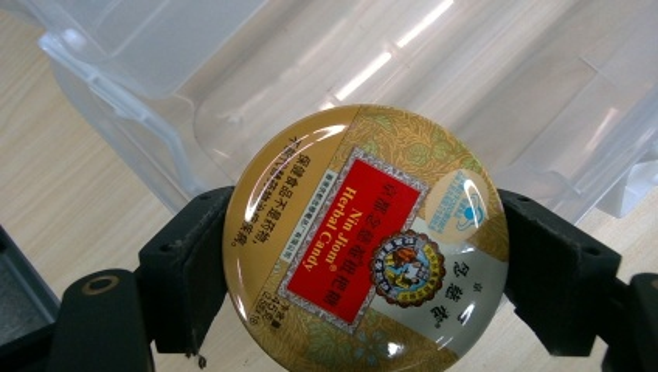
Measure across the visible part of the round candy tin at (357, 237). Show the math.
Real size: about 6.7 cm
Edge pixels: (224, 237), (506, 237)
Apparent size = 506 - 224 = 282 px
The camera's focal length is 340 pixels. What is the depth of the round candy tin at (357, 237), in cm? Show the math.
Depth = focal length * real size / apparent size = 340 * 6.7 / 282 = 8.1 cm
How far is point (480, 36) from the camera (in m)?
0.22
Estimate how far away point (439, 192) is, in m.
0.08
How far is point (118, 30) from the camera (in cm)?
23.5
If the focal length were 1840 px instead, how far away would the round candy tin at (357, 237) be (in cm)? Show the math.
Depth = focal length * real size / apparent size = 1840 * 6.7 / 282 = 43.7 cm
